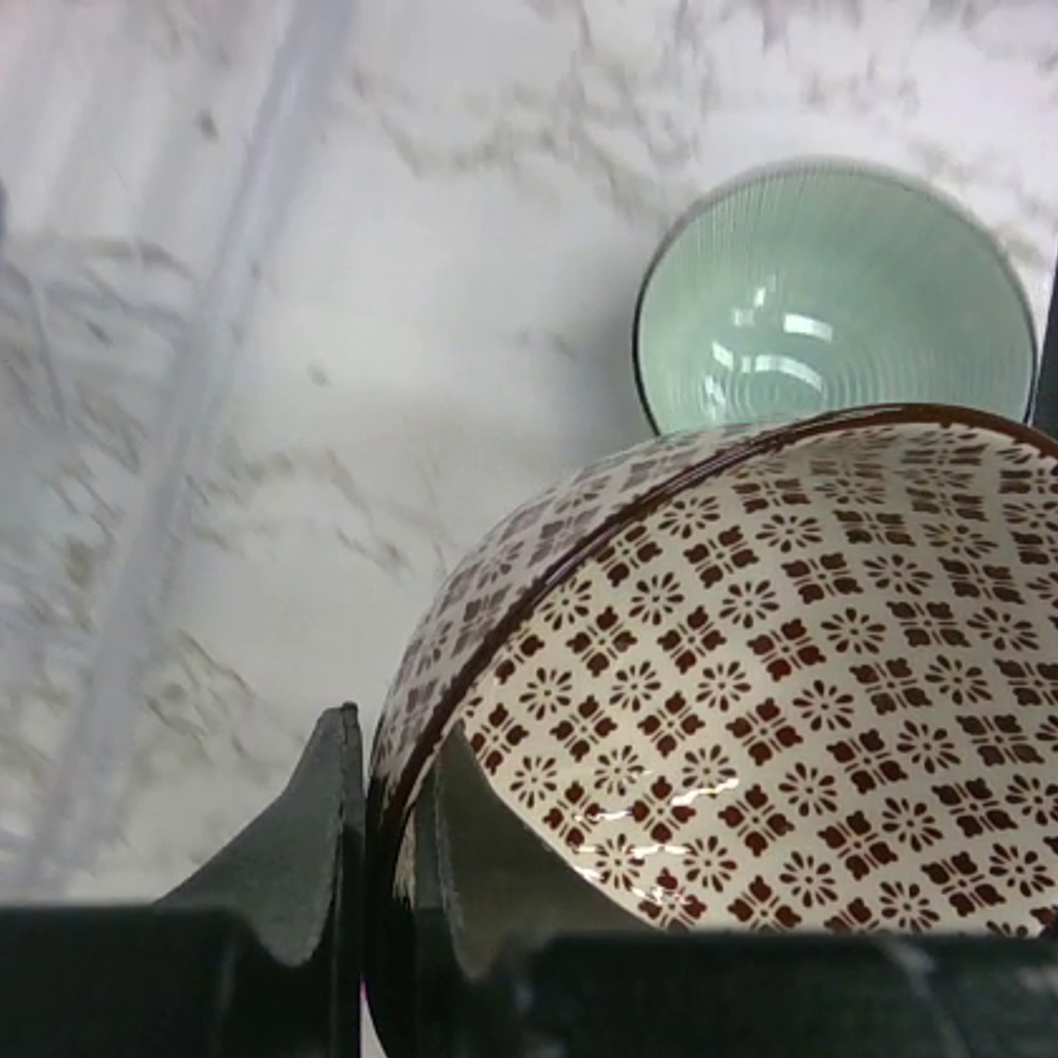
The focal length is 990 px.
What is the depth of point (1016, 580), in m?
0.140
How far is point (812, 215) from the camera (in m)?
0.290
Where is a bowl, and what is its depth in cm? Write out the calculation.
Position in the image: (822, 288)
Edges: (638, 301), (1019, 286)
Span in pixels = √((1019 − 638)² + (301 − 286)²) = 381 px
Physical span ≈ 10.7 cm
Depth = focal length × physical span / span in pixels = 990 × 10.7 / 381 = 27.8 cm
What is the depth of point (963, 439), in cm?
11.5
